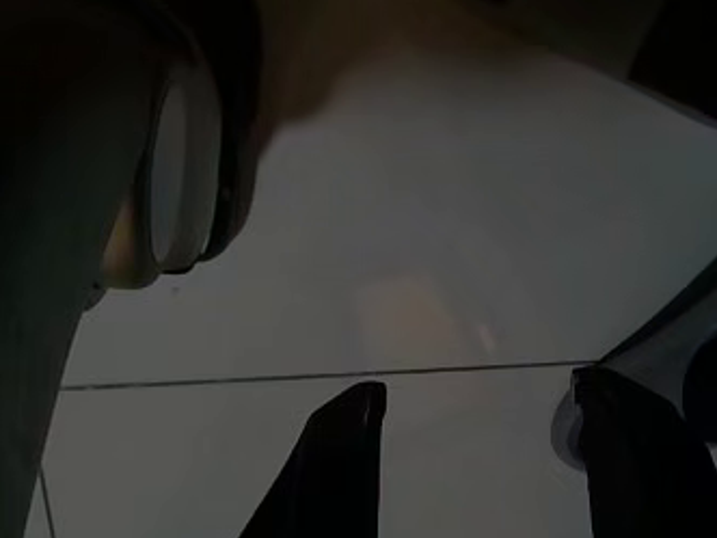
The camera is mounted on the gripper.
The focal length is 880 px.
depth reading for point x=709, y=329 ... 66 centimeters
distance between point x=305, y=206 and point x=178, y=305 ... 12 centimeters
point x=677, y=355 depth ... 67 centimeters
